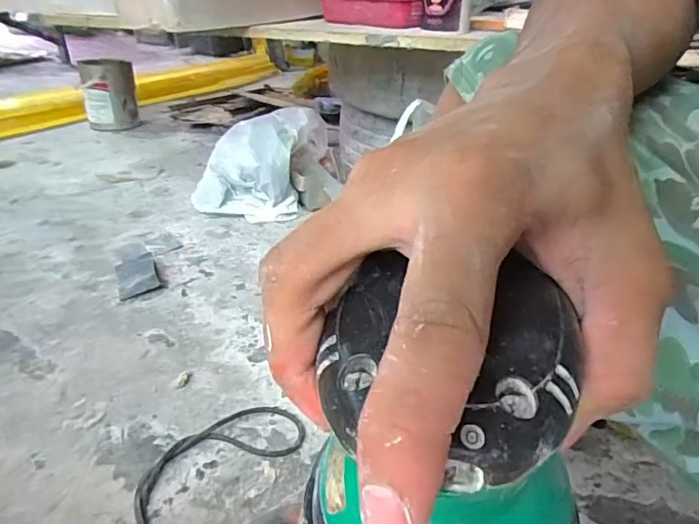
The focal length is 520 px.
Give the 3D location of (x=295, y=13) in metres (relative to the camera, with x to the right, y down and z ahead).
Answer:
(-0.104, -0.480, 1.012)

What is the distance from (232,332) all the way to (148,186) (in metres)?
0.66

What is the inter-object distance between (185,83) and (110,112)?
23.66 inches

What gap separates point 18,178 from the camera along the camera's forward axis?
1316 millimetres

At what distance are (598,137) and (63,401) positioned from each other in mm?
702

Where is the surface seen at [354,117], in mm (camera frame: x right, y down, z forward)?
(12, -346, 1258)

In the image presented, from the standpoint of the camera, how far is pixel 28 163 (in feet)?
4.63

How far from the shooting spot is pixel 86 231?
107.0 centimetres

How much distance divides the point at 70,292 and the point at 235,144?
45.0 centimetres

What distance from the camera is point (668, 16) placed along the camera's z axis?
0.26 meters

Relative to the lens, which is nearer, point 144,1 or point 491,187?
point 491,187

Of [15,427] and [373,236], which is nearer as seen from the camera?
[373,236]

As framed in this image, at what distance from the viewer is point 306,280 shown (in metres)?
0.14

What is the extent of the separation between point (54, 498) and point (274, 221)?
2.298ft

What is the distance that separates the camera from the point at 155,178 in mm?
1355

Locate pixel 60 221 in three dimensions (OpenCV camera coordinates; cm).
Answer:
(-61.5, -8.6, 111.7)

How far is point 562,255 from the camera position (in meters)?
0.15

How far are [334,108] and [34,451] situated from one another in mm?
1593

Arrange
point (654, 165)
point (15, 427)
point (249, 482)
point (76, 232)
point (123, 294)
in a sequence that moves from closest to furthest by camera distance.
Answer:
point (654, 165) < point (249, 482) < point (15, 427) < point (123, 294) < point (76, 232)

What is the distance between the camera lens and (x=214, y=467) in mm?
587

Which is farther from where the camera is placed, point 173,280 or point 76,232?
point 76,232

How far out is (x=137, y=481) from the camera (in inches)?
22.38

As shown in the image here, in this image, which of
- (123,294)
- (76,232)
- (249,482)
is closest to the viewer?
(249,482)
